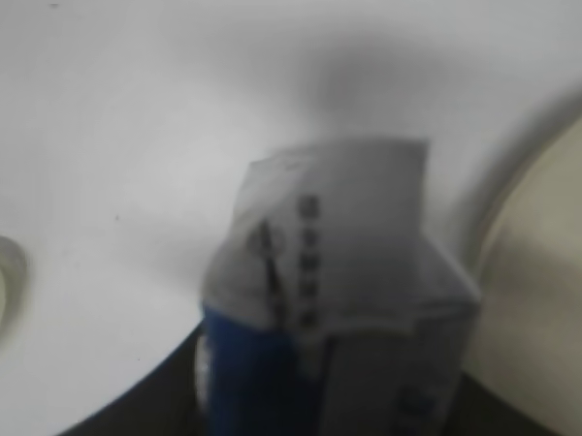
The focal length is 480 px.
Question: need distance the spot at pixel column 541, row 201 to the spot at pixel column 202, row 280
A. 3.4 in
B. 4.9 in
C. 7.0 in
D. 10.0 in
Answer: B

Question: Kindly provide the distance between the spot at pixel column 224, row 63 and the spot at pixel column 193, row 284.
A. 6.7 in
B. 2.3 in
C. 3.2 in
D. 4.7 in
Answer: C

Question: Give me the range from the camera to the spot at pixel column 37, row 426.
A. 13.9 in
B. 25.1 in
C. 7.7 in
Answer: C

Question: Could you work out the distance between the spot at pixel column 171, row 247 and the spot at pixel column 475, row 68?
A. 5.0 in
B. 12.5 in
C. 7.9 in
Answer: A

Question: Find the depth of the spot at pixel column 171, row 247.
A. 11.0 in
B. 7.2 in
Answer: B

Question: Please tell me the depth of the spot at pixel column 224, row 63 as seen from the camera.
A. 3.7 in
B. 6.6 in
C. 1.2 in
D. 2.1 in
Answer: B

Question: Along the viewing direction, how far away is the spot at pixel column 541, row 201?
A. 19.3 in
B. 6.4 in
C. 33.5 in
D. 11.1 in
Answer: B

